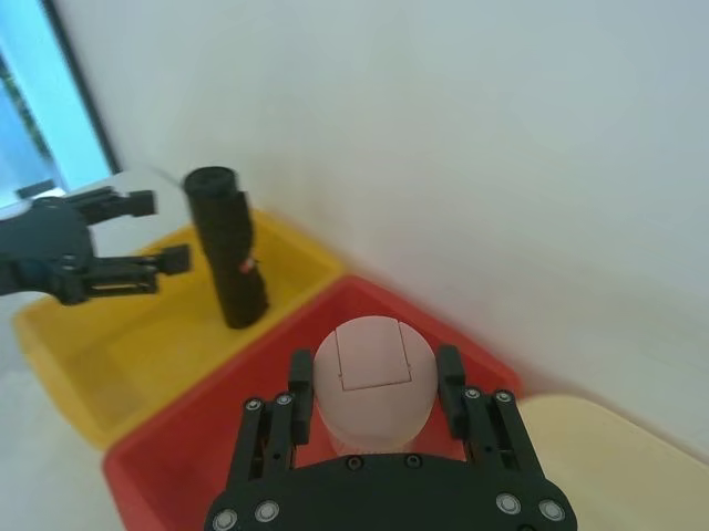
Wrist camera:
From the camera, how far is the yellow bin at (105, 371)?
About 39.7 centimetres from the camera.

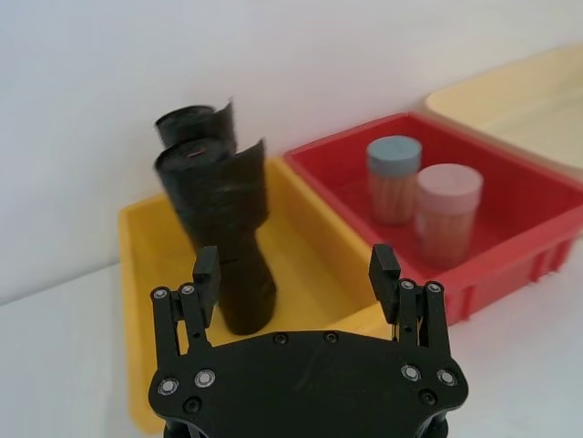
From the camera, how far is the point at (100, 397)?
About 29.3 centimetres from the camera.

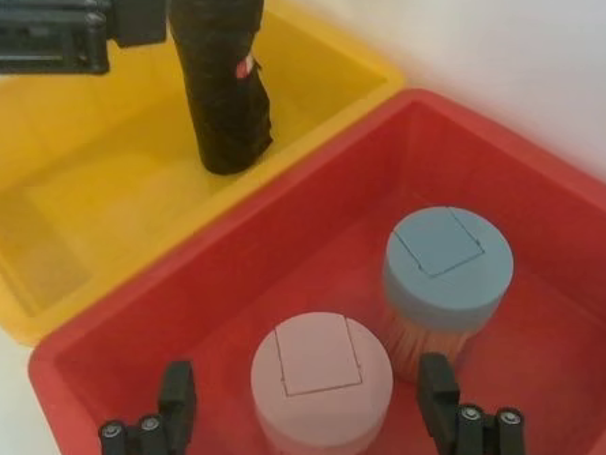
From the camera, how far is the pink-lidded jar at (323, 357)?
About 19.2 centimetres from the camera.

